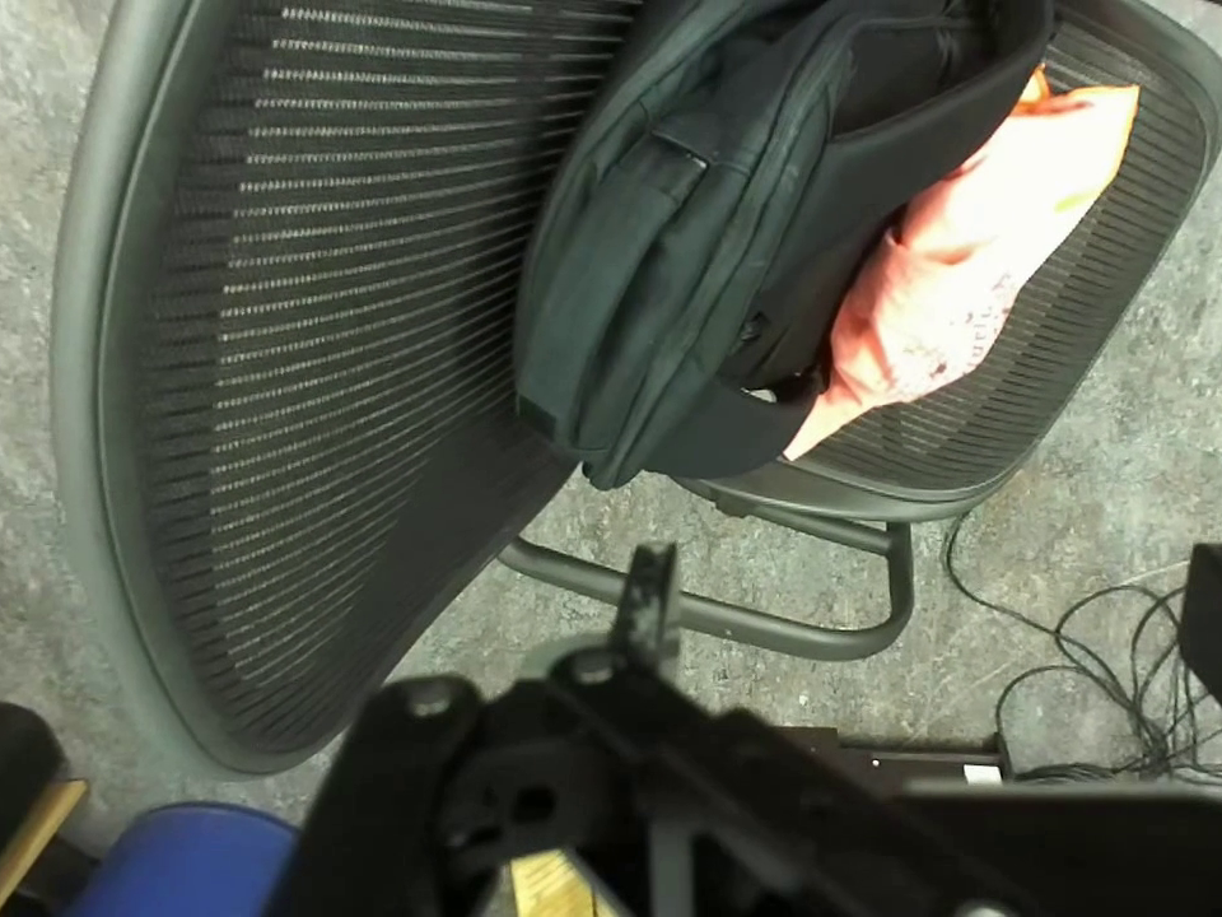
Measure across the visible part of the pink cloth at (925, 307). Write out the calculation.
Real size ~ 31.7 cm
Opposite edges: (839, 428), (1083, 89)
Size in the image = sqrt((1083 - 839)**2 + (428 - 89)**2) = 418 px
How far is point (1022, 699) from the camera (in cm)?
166.7
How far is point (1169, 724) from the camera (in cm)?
167.5
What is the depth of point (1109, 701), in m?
1.655
